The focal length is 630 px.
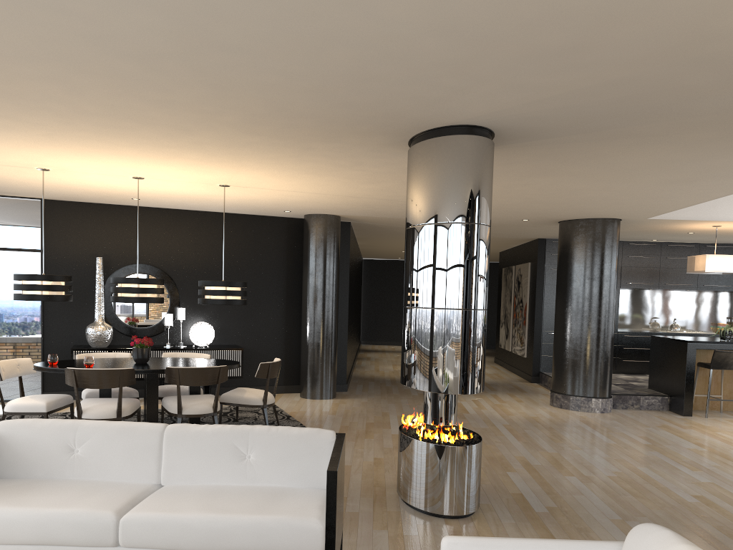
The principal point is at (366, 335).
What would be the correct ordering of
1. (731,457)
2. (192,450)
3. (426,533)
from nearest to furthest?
(192,450) < (426,533) < (731,457)

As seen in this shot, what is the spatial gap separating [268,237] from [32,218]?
319cm

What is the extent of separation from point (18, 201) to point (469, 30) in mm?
7572

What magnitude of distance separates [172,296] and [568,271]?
574cm

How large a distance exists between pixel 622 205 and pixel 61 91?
244 inches

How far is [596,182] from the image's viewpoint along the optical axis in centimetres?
622

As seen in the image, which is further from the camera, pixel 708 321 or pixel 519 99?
pixel 708 321

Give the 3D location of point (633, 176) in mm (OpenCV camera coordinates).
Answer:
(2478, -1473, 5856)

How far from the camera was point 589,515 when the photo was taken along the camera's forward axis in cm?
463

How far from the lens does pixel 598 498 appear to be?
16.6 ft

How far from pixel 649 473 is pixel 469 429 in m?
2.28

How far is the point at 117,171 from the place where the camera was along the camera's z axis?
6361 millimetres

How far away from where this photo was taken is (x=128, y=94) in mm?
3825

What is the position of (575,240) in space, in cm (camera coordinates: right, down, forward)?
(298, -135, 902)

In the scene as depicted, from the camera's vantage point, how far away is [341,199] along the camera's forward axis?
7.78 meters

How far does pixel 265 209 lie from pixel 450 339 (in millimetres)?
5279

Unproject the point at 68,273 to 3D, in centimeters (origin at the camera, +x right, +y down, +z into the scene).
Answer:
(-409, -84, 866)

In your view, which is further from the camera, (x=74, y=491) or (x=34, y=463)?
(x=34, y=463)

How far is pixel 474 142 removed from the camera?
4.29m

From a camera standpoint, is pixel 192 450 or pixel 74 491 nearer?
pixel 74 491

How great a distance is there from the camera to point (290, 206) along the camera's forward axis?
28.0ft

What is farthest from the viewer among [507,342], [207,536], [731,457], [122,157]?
[507,342]

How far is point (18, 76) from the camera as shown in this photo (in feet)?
11.7
